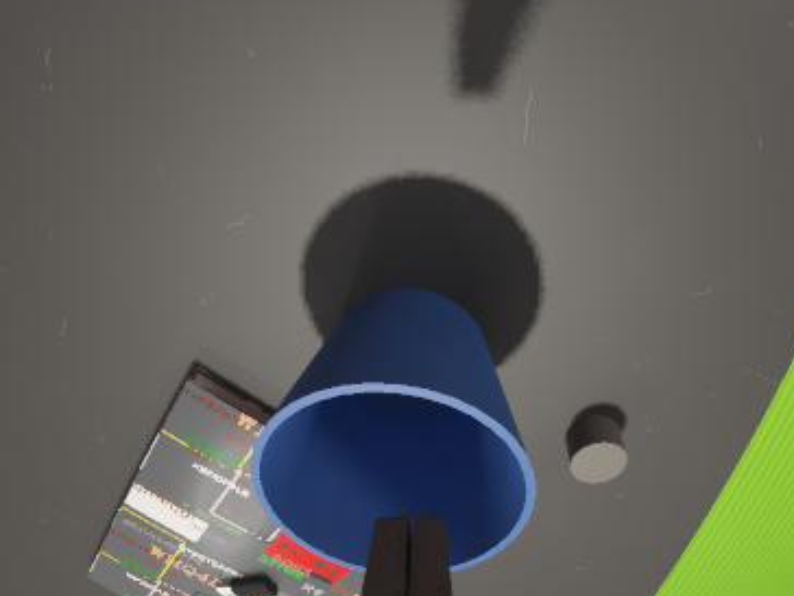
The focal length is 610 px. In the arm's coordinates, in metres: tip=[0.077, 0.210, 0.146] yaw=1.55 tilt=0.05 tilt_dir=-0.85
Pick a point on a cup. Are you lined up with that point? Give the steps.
Cup: pixel (395, 435)
Spot straight below the gripper: (440, 237)
Gap right in the image ≈ -0.022 m
Gap up in the image ≈ -0.081 m
Image right, in the arm's axes = (cos(yaw), sin(yaw)) = (cos(1.55), sin(1.55)) = (0.021, 1.000)
Image up, in the arm's axes = (-sin(yaw), cos(yaw)) = (-1.000, 0.021)
Move = gap right × image right + gap up × image up = -0.022 × (0.021, 1.000) + (-0.081) × (-1.000, 0.021) = (0.081, -0.024) m
New position = tip + move = (0.077, 0.210) + (0.081, -0.024) = (0.158, 0.186) m
Length of the move = √(0.081² + (-0.024)²) = 0.084 m
Lined up (within 0.02 m)? 0.084 ≥ 0.02, so no
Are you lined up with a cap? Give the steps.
Cap: pixel (596, 448)
Spot straight below the gripper: (440, 237)
Gap right in the image ≈ 0.062 m
Gap up in the image ≈ -0.091 m
Image right, in the arm's axes = (cos(yaw), sin(yaw)) = (cos(1.55), sin(1.55)) = (0.021, 1.000)
Image up, in the arm's axes = (-sin(yaw), cos(yaw)) = (-1.000, 0.021)
Move = gap right × image right + gap up × image up = 0.062 × (0.021, 1.000) + (-0.091) × (-1.000, 0.021) = (0.092, 0.060) m
New position = tip + move = (0.077, 0.210) + (0.092, 0.060) = (0.169, 0.270) m
Length of the move = √(0.092² + 0.060²) = 0.110 m
Lined up (within 0.02 m)? 0.110 ≥ 0.02, so no
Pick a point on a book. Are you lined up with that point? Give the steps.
Book: pixel (219, 538)
Spot straight below the gripper: (440, 237)
Gap right in the image ≈ -0.131 m
Gap up in the image ≈ -0.167 m
Image right, in the arm's axes = (cos(yaw), sin(yaw)) = (cos(1.55), sin(1.55)) = (0.021, 1.000)
Image up, in the arm's axes = (-sin(yaw), cos(yaw)) = (-1.000, 0.021)
Move = gap right × image right + gap up × image up = -0.131 × (0.021, 1.000) + (-0.167) × (-1.000, 0.021) = (0.164, -0.135) m
New position = tip + move = (0.077, 0.210) + (0.164, -0.135) = (0.241, 0.075) m
Length of the move = √(0.164² + (-0.135)²) = 0.212 m
Lined up (within 0.02 m)? 0.212 ≥ 0.02, so no
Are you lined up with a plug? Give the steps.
Plug: pixel (247, 588)
Spot straight below the gripper: (440, 237)
Gap right in the image ≈ -0.123 m
Gap up in the image ≈ -0.204 m
Image right, in the arm's axes = (cos(yaw), sin(yaw)) = (cos(1.55), sin(1.55)) = (0.021, 1.000)
Image up, in the arm's axes = (-sin(yaw), cos(yaw)) = (-1.000, 0.021)
Move = gap right × image right + gap up × image up = -0.123 × (0.021, 1.000) + (-0.204) × (-1.000, 0.021) = (0.201, -0.127) m
New position = tip + move = (0.077, 0.210) + (0.201, -0.127) = (0.278, 0.083) m
Length of the move = √(0.201² + (-0.127)²) = 0.238 m
Lined up (within 0.02 m)? 0.238 ≥ 0.02, so no
